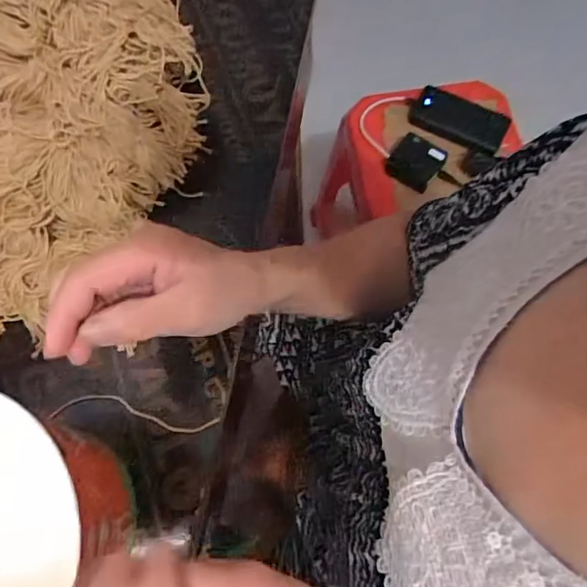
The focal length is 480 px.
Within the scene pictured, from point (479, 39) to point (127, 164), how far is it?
72.0 centimetres

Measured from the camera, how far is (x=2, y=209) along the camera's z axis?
14.39 inches

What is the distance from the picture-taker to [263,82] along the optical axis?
17.97 inches

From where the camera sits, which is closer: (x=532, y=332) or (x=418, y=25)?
(x=532, y=332)

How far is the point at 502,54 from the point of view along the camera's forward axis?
870mm

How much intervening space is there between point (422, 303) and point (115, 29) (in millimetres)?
286

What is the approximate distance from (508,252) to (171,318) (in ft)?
0.625

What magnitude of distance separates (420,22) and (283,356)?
0.564 meters

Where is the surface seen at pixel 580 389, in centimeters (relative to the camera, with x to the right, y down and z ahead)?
(12.6, 4.2, 20.8)

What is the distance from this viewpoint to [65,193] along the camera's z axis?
370 mm

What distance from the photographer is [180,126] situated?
38.7cm

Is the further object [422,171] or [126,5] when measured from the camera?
[422,171]

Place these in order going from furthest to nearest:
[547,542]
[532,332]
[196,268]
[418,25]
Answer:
[418,25], [196,268], [532,332], [547,542]

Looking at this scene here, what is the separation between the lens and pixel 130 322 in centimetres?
26.0

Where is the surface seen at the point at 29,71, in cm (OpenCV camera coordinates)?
(-19.0, -15.9, 34.8)

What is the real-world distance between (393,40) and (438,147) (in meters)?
0.188

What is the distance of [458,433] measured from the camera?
0.797ft

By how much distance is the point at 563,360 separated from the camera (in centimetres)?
21.8

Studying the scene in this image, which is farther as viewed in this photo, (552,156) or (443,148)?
(443,148)

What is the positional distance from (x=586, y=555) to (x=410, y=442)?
106mm

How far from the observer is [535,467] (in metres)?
0.209

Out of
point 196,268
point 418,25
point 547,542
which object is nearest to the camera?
point 547,542

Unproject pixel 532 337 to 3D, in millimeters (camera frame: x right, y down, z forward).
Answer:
(117, 22, 232)
